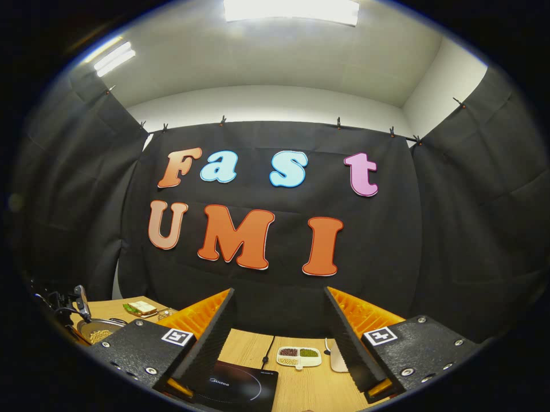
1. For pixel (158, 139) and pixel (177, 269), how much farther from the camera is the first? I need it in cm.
By about 26.2 centimetres.
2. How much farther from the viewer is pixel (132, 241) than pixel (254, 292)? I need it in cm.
It's 13.8 centimetres farther away.
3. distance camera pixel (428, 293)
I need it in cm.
That's 57.9 centimetres.
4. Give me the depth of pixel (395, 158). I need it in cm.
Close to 85.5 centimetres.
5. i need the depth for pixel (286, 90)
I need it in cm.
I'd say 198.2 centimetres.
